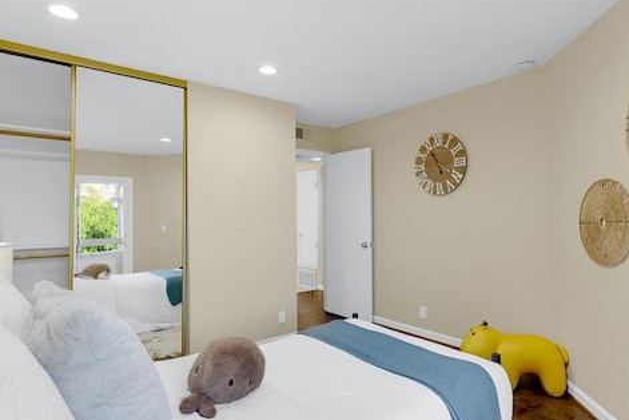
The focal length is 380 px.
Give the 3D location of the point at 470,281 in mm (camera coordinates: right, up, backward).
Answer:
(1525, -697, -3563)

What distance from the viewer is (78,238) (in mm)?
3021

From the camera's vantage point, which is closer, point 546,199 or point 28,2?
point 28,2

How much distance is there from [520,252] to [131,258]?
3290 millimetres

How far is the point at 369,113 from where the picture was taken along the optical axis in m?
4.45

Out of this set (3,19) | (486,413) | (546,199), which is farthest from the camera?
(546,199)

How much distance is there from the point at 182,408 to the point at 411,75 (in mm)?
2982

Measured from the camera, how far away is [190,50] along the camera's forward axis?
2860 mm

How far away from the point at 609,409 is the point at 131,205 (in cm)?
373

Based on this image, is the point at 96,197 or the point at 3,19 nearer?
the point at 3,19

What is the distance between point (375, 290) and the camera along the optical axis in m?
4.60

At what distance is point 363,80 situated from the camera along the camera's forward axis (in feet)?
11.2

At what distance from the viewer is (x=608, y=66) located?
2.25m

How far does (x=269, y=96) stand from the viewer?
384 centimetres

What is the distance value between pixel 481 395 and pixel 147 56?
3.11 metres

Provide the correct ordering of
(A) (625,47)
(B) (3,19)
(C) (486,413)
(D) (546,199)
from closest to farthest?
(C) (486,413), (A) (625,47), (B) (3,19), (D) (546,199)

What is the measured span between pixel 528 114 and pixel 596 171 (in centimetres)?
98

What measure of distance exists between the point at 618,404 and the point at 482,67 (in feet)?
8.44

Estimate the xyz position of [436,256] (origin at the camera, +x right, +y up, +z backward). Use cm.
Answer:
(129, -49, -390)

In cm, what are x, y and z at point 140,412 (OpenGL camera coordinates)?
(-51, -60, -114)

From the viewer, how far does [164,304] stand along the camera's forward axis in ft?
10.8

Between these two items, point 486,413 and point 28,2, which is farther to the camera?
point 28,2

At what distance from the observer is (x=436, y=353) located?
1.93 meters
